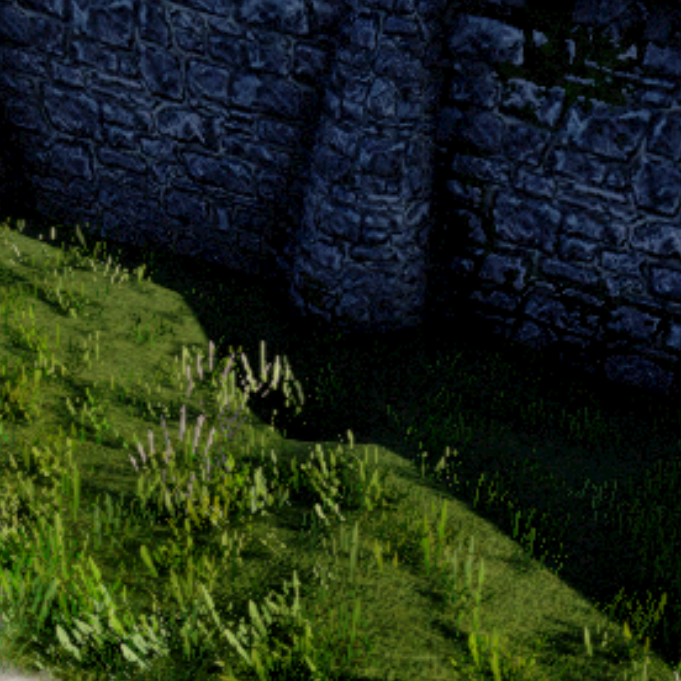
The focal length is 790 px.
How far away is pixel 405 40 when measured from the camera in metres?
12.3

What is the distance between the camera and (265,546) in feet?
23.0

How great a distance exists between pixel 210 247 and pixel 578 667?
11895 mm

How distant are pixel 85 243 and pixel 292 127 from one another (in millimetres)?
4005

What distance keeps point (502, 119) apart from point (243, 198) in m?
4.99

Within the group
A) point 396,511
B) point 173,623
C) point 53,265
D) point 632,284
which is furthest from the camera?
point 53,265

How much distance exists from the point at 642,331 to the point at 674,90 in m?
3.71

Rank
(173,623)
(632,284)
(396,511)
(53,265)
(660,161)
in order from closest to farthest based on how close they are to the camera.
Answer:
(173,623), (396,511), (660,161), (632,284), (53,265)

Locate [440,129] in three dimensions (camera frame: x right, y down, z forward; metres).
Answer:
(1.67, -3.18, 13.21)

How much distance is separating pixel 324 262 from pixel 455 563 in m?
7.37

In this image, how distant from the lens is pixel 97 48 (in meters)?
15.2

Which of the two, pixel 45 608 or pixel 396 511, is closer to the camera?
pixel 45 608

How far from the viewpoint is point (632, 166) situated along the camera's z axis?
12.1 meters

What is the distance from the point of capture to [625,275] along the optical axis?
12.8 m

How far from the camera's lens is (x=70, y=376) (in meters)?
10.3

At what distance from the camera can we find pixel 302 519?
7501 millimetres

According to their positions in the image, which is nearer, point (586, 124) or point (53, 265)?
point (586, 124)

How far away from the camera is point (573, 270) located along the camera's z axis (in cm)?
1317

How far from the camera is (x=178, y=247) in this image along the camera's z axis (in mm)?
16424

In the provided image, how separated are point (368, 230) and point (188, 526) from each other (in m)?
7.19

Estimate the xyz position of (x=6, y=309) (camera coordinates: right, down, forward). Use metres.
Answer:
(-4.53, -0.28, 12.03)

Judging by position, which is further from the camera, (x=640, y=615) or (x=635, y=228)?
(x=635, y=228)

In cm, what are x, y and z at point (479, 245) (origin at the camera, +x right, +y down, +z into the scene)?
(243, -151, 1372)
